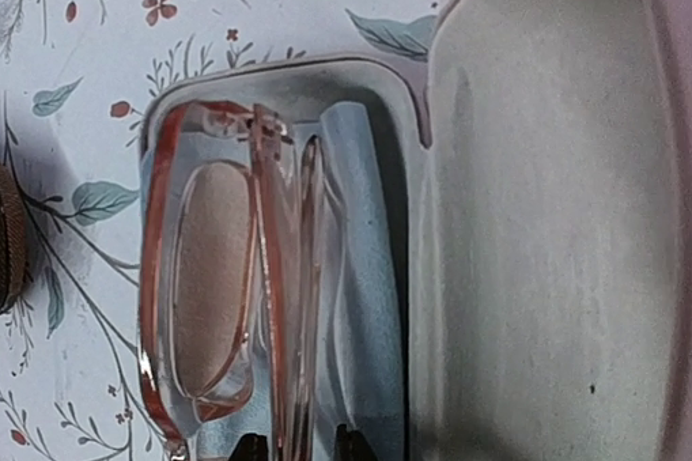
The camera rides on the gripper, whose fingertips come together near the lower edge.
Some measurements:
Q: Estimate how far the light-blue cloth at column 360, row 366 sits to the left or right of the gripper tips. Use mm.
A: Around 14 millimetres right.
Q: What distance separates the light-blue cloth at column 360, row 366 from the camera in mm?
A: The camera is 105 millimetres from the light-blue cloth at column 360, row 366.
